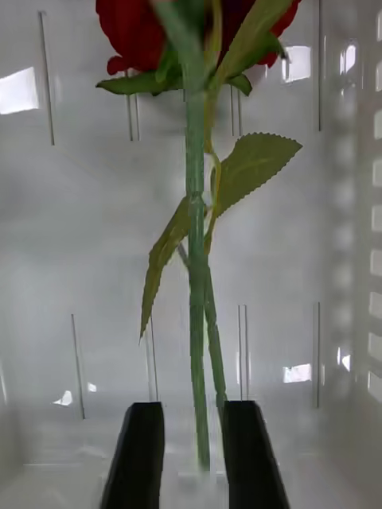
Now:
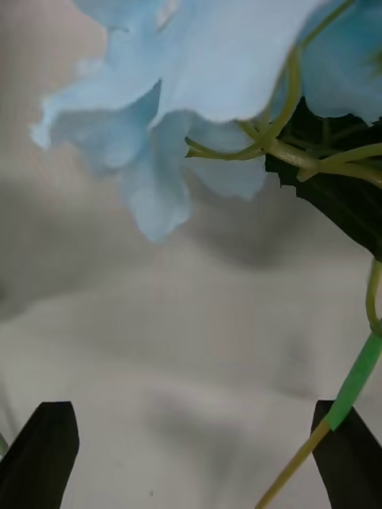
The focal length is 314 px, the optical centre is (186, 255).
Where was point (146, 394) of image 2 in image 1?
out of view
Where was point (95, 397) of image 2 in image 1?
out of view
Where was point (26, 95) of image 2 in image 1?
out of view
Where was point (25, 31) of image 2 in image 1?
out of view
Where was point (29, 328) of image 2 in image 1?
out of view
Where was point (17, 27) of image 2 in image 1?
out of view
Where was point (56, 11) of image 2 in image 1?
out of view
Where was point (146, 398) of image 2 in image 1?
out of view
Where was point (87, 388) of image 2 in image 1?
out of view
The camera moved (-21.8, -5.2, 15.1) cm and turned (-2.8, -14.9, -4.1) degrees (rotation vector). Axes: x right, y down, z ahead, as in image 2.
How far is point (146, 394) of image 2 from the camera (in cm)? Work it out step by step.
Match in image 1: out of view, so can't triangulate
Depth by eye ≈ 13.4 cm
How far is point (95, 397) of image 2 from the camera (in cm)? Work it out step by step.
Match in image 1: out of view, so can't triangulate
Depth by eye ≈ 14.1 cm
